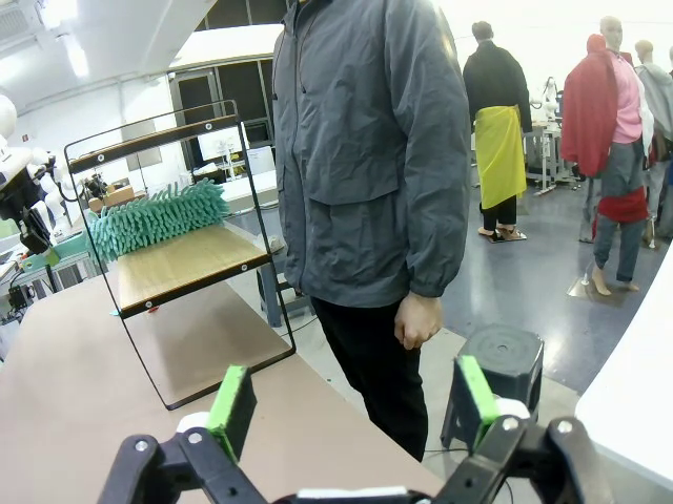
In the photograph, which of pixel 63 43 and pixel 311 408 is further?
pixel 63 43

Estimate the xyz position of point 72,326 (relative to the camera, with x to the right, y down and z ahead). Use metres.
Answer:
(-0.637, 0.158, 0.745)

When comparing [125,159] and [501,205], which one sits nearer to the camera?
[125,159]

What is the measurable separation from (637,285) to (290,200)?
2.295 meters

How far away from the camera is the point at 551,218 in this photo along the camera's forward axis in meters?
3.180

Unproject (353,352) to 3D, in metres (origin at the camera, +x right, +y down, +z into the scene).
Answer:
(0.036, 0.198, 0.799)

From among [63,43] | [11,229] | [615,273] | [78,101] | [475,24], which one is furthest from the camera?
[78,101]

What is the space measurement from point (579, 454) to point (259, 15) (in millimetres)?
7042

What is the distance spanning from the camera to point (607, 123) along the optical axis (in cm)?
154.0

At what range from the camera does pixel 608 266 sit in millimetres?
2163

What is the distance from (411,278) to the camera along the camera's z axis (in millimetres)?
630

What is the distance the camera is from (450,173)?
0.537 m

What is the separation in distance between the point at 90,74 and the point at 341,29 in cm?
559.4

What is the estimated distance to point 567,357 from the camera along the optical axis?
1513 millimetres

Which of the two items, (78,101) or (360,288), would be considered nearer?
(360,288)

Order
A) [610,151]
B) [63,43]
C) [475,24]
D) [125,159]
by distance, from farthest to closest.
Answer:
[63,43] → [475,24] → [610,151] → [125,159]

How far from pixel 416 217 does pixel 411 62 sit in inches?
9.46

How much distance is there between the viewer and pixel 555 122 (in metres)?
3.801

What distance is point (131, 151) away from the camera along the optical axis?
0.361 m

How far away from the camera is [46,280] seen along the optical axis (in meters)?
1.904

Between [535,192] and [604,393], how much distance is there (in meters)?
4.260

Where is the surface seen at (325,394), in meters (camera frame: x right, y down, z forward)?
(-0.015, 0.169, 0.458)

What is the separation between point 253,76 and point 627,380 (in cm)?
713.5
